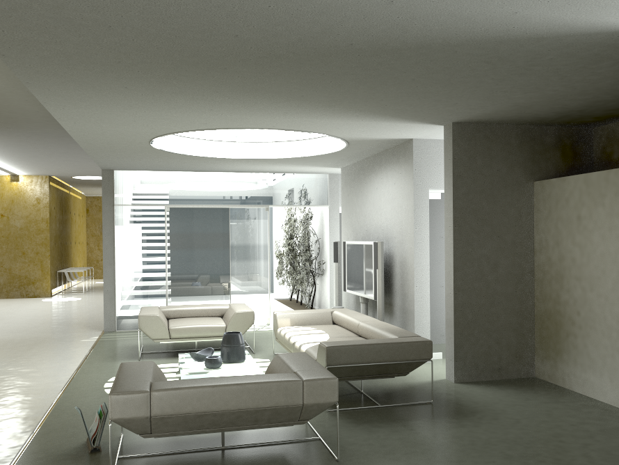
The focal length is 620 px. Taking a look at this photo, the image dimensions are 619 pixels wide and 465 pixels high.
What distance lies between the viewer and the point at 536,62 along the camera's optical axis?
4211 millimetres

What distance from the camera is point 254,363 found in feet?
21.5

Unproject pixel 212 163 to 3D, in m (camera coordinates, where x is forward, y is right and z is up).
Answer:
(9.64, -1.50, 1.07)

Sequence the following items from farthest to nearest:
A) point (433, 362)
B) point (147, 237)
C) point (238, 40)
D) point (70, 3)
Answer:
point (147, 237)
point (433, 362)
point (238, 40)
point (70, 3)

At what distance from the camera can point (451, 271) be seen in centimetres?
640

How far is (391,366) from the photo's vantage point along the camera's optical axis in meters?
5.56

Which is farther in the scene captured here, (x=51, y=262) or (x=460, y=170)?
(x=51, y=262)

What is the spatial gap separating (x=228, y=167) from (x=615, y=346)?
665 centimetres

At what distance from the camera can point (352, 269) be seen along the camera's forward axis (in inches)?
357

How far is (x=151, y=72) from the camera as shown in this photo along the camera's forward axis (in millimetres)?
4427

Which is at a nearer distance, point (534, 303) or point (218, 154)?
point (534, 303)

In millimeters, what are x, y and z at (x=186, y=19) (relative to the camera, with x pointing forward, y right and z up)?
(3363, -659, 1146)

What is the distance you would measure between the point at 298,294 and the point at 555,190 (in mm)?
7233

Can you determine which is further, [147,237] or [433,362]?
[147,237]

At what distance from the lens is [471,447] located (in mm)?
4379

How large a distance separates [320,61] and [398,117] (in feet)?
6.82

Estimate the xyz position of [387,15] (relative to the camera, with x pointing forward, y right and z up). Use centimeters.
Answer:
(331, 42, 116)

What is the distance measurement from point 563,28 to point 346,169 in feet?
21.9

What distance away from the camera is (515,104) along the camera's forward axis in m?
5.51

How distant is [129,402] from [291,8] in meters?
2.52

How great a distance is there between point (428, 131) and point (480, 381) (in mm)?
2779

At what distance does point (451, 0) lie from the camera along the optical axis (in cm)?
310

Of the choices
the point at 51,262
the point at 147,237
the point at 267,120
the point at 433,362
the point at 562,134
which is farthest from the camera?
the point at 51,262
